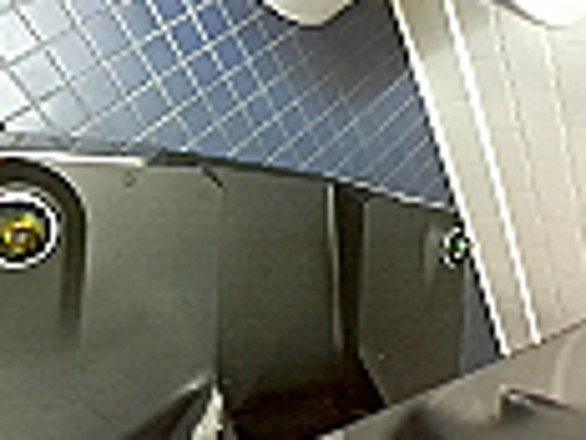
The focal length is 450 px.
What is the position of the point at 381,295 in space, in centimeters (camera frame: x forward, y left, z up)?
(57.4, -11.0, -9.5)

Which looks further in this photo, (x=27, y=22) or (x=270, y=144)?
(x=270, y=144)

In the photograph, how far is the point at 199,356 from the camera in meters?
0.40

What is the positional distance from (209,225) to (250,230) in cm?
8.5

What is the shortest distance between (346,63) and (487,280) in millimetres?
737

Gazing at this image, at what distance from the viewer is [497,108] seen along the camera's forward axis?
932 millimetres

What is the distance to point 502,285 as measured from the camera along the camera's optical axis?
123.3 cm

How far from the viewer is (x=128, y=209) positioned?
0.37 m

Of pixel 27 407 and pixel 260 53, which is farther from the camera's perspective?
pixel 260 53

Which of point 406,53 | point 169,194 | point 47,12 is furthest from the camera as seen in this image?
point 406,53

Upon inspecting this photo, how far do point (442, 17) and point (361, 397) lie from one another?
0.72 meters

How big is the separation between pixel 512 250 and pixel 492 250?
52 millimetres

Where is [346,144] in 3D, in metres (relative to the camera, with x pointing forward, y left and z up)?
(0.895, -0.102, 0.147)

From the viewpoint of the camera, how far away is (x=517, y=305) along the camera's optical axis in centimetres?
124.5

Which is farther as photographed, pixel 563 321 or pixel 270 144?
pixel 563 321

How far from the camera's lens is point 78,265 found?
34.2cm

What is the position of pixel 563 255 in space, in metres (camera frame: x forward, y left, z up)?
(1.041, -0.600, -0.079)

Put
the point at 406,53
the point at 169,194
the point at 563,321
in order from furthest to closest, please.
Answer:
the point at 563,321
the point at 406,53
the point at 169,194

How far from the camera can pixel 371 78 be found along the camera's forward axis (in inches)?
36.15

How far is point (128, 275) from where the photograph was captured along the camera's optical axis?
36.9cm

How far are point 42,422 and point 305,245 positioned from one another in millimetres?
321

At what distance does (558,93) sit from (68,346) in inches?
34.35

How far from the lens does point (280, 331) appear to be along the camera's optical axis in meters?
0.49
